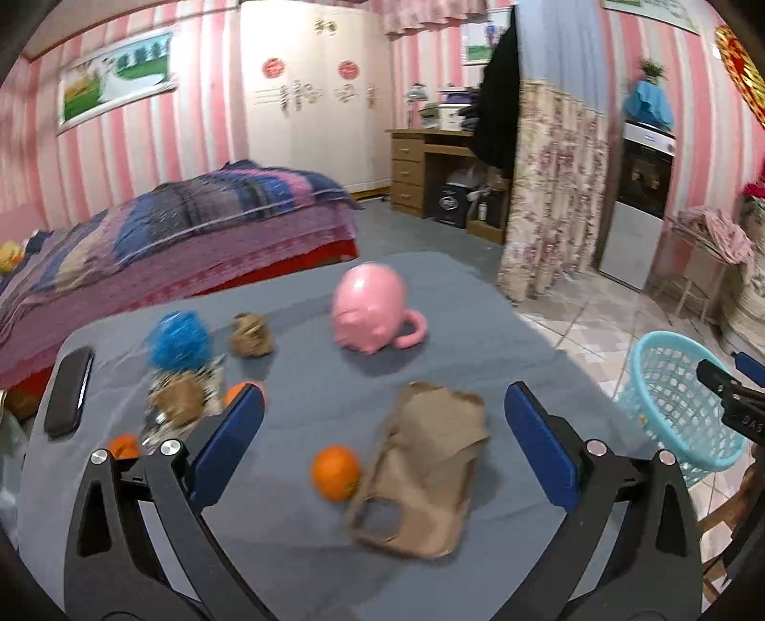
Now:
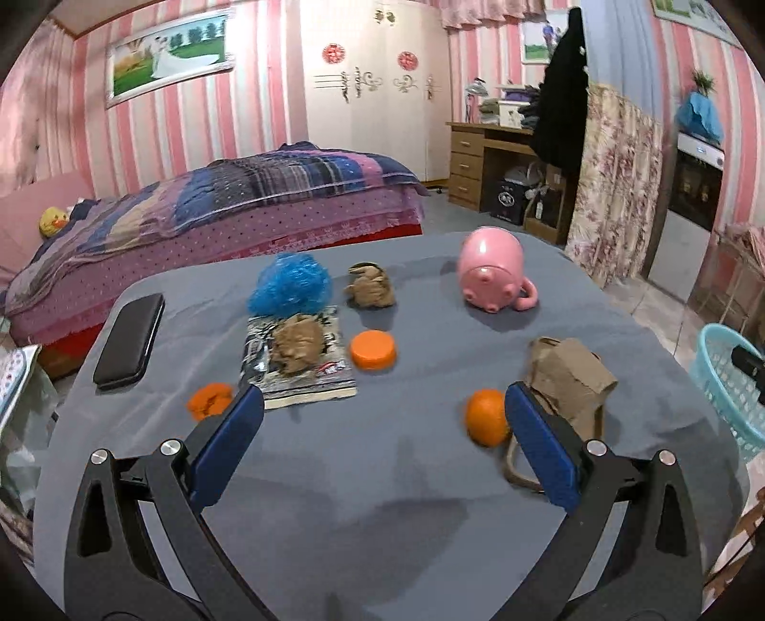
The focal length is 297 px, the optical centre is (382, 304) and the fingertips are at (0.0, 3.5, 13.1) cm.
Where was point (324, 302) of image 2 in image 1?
[208, 355]
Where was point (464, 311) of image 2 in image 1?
[339, 354]
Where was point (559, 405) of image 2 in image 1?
[415, 462]
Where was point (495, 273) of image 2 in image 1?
[362, 317]
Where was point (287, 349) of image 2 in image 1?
[167, 407]
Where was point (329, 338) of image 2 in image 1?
[208, 392]
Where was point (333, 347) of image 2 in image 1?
[212, 400]
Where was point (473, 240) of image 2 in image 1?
[347, 281]
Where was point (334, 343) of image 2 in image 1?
[214, 396]
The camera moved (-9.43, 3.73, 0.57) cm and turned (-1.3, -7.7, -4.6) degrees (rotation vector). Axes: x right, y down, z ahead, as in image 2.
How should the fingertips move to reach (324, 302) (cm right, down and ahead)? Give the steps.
In image 1: (208, 355)
Lens distortion: too large to triangulate
Depth by eye ≈ 28.6 cm
Right of the camera = (x - centre x) * depth / focal length = (324 - 382) * 28.6 / 297 = -5.6 cm
Down from the camera = (y - centre y) * depth / focal length = (302 - 304) * 28.6 / 297 = -0.2 cm
From the fingertips = (right, down, depth) - fingertips = (-5.6, -0.2, 28.6) - (0.0, 3.5, 13.1) = (-5.6, -3.7, 15.5) cm
Is that point where the fingertips would close? no
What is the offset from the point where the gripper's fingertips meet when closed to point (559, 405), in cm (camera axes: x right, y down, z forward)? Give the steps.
In image 1: (415, 462)
Lens distortion: too large to triangulate
Depth by eye ≈ 18.2 cm
Right of the camera ≈ 13.2 cm
Down from the camera ≈ 7.5 cm
From the fingertips = (right, down, depth) - fingertips = (13.2, 7.5, 18.2) - (0.0, 3.5, 13.1) = (13.2, 4.0, 5.1) cm
Is that point where the fingertips would close? no
